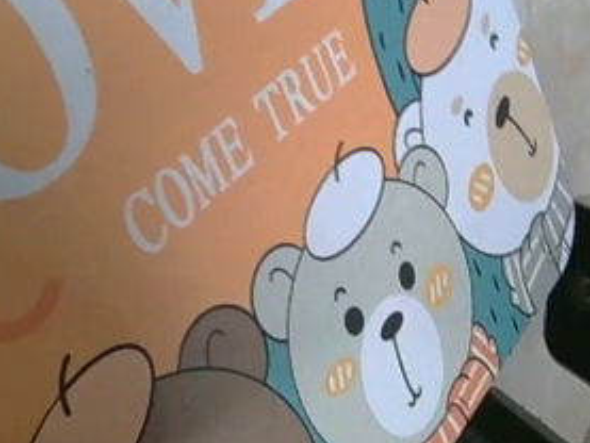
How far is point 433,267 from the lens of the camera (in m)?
0.137

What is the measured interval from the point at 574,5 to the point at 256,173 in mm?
262

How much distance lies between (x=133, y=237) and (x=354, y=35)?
47mm

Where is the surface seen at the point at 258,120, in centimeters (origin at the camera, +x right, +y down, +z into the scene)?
(-0.5, -1.3, 10.7)

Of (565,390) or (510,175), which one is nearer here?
(510,175)

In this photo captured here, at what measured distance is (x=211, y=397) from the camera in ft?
0.338

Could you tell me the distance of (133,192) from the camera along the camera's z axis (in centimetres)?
9.4

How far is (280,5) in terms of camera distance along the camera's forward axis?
0.109 meters

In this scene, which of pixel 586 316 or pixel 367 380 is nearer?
pixel 367 380

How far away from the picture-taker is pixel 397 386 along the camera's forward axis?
0.427ft

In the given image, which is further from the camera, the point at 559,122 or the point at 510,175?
the point at 559,122

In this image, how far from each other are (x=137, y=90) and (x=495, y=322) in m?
0.085

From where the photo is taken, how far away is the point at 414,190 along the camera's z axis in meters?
0.132

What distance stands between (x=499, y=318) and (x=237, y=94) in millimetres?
72

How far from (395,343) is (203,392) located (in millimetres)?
39

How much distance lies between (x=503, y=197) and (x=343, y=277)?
0.045 meters

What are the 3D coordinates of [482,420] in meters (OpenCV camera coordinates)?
(0.048, 0.050, 0.215)

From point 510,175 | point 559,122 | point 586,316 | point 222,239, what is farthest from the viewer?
point 559,122

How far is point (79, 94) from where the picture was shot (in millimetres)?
88

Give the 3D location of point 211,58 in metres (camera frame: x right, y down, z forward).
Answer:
(-0.010, -0.020, 0.101)

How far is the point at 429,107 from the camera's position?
0.440 feet

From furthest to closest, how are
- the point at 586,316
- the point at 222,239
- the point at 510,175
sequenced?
1. the point at 586,316
2. the point at 510,175
3. the point at 222,239

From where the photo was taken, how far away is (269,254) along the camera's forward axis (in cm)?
11.0
